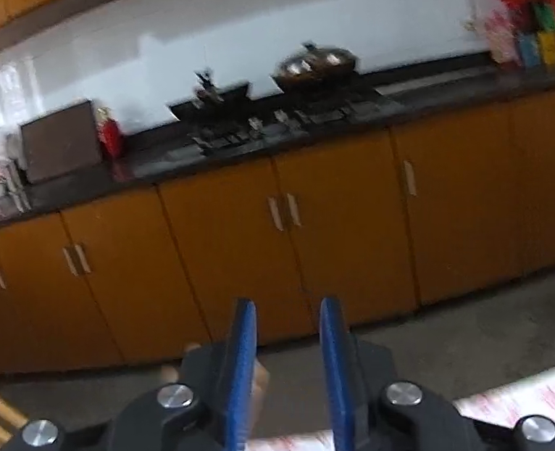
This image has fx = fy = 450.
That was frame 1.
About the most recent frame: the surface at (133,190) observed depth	138 cm
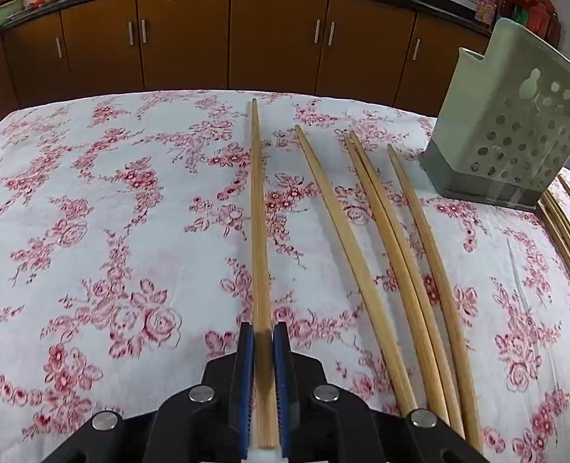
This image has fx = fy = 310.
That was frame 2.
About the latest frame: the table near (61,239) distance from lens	15 cm
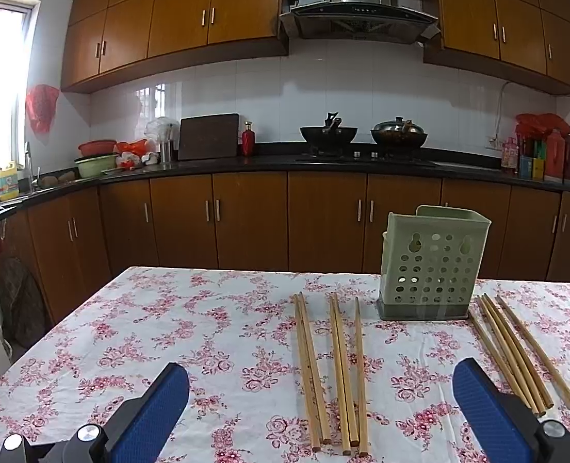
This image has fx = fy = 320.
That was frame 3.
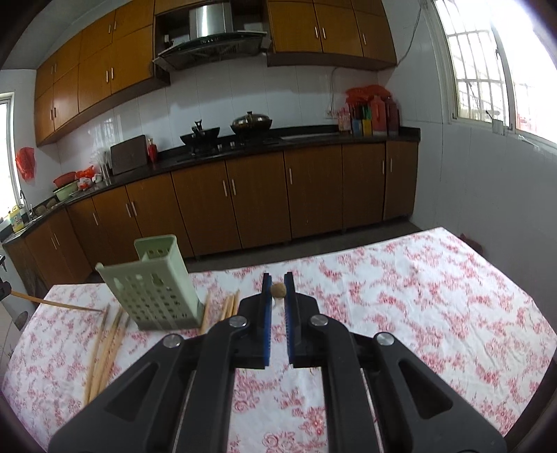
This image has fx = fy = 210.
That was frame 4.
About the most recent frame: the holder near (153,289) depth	25 cm
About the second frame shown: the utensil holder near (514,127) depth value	17 cm
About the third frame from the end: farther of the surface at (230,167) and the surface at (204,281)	the surface at (230,167)
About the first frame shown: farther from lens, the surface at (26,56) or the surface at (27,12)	the surface at (26,56)
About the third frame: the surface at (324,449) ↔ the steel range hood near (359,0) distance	199 cm
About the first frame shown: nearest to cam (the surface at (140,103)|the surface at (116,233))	the surface at (116,233)
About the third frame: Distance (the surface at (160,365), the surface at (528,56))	225 cm
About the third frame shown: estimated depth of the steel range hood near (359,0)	144 cm
